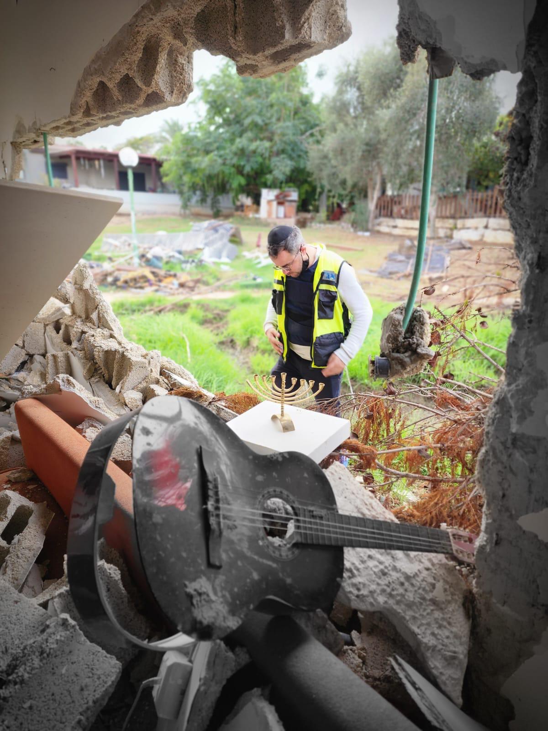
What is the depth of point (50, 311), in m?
4.46
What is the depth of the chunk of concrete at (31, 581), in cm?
200.6
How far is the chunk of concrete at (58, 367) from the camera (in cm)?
398.8
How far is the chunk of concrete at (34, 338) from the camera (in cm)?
439.8
